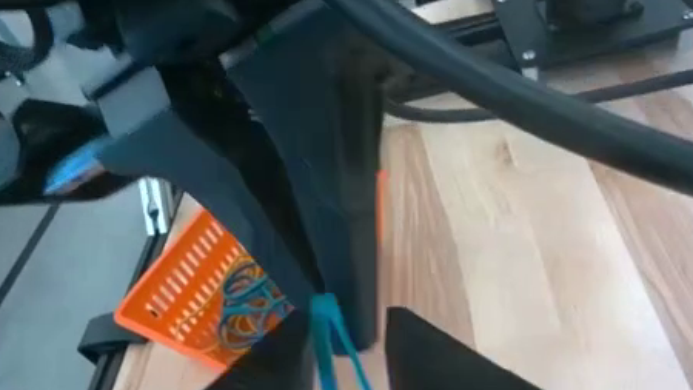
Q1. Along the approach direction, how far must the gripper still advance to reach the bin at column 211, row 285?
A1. about 21.4 centimetres

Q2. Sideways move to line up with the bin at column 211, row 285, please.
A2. left 7.3 centimetres

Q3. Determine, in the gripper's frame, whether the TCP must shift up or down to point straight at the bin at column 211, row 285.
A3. down

